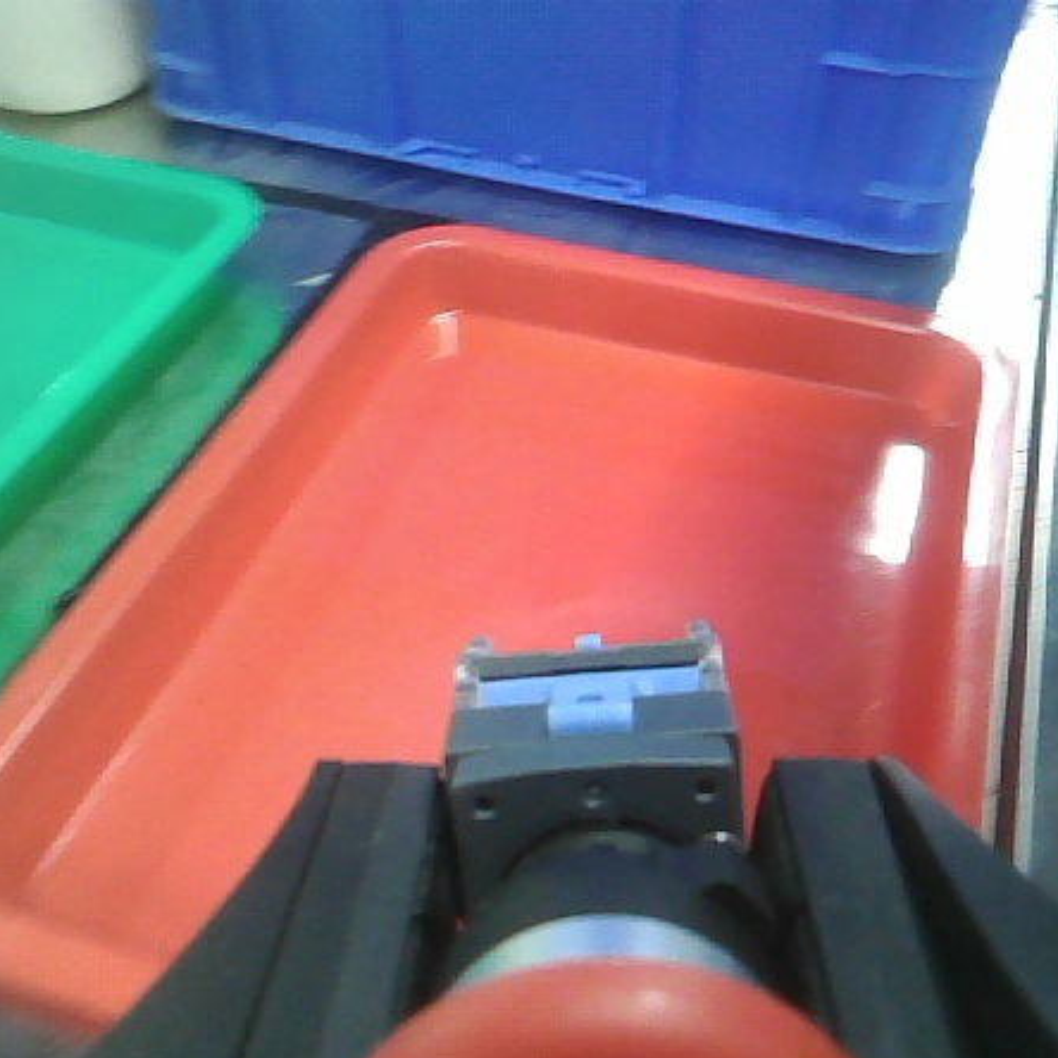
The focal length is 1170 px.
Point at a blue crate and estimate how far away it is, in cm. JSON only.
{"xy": [801, 117], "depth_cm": 51.6}
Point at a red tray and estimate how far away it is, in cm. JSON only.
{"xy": [525, 442], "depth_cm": 44.7}
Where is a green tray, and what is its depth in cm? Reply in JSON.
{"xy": [27, 279], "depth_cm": 51.4}
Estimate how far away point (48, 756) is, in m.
0.325
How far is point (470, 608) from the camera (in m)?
0.389
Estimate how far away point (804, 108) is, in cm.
51.2
